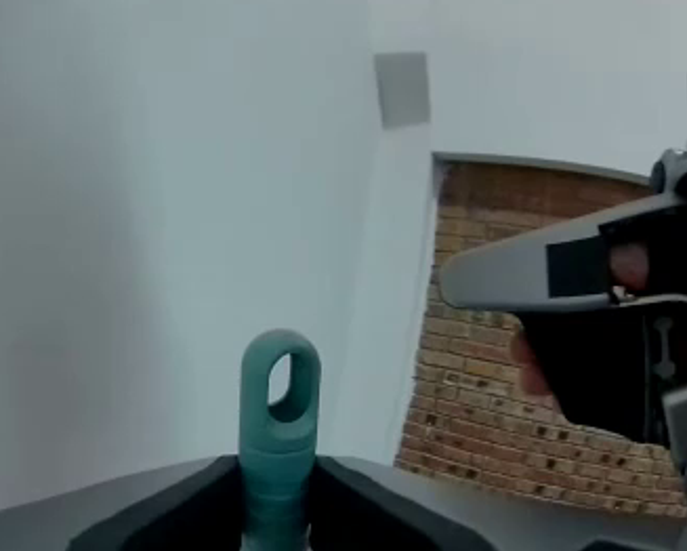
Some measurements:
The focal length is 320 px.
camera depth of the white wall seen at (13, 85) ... 12cm.
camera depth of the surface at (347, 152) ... 69cm.
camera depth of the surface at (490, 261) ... 12cm.
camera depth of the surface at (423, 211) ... 90cm.
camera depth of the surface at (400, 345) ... 91cm.
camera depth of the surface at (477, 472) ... 101cm.
